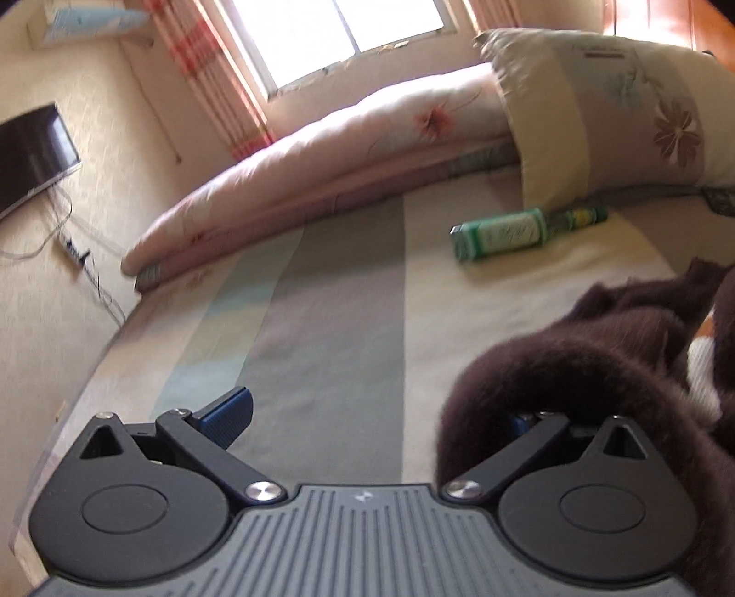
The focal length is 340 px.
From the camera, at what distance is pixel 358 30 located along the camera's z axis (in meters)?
1.710

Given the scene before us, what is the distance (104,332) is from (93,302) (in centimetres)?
14.8

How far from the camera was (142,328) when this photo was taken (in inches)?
28.87

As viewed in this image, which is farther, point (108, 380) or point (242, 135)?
point (242, 135)

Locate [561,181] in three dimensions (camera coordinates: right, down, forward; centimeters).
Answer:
(27.4, -17.7, 39.7)

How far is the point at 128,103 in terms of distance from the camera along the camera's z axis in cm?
153.3

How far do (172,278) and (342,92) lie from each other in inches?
67.59

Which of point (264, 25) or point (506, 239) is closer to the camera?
point (506, 239)

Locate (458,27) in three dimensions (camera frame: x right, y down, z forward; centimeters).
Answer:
(59.3, -177.2, 155.6)

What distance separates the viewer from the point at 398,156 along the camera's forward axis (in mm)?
628

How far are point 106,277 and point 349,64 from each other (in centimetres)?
190.2

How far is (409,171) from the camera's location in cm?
65.5

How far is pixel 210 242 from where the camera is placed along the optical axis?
2.718ft

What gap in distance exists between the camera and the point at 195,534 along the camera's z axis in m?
0.045

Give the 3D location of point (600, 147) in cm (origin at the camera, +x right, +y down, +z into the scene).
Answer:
(32.5, -22.2, 35.0)

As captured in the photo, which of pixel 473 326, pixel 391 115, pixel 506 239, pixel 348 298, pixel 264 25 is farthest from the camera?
pixel 264 25

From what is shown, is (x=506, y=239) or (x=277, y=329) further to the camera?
(x=277, y=329)

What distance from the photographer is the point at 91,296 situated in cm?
123.1

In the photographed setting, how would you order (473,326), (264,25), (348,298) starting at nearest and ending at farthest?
1. (473,326)
2. (348,298)
3. (264,25)

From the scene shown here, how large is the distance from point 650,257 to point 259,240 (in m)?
0.788

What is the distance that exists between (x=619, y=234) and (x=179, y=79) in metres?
2.668

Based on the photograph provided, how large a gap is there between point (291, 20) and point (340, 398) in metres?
2.460

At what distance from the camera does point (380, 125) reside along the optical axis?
0.584 meters
